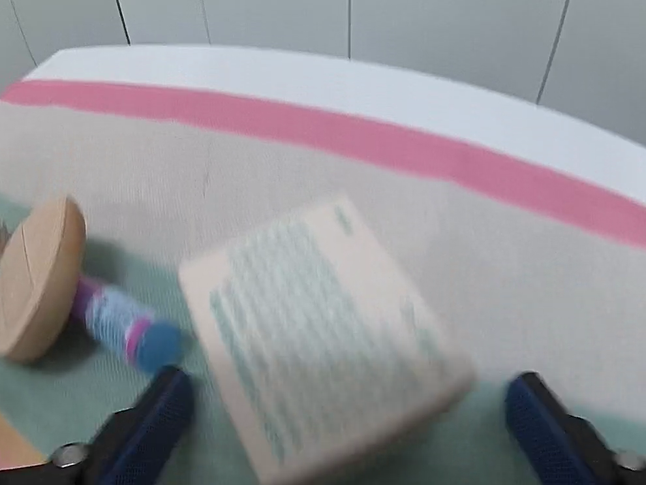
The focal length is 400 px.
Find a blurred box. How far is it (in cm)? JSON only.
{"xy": [319, 339], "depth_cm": 6.9}
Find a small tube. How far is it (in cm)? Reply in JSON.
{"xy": [130, 329], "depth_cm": 10.4}
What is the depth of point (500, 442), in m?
0.104
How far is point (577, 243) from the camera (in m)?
0.148
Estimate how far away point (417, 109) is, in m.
0.198
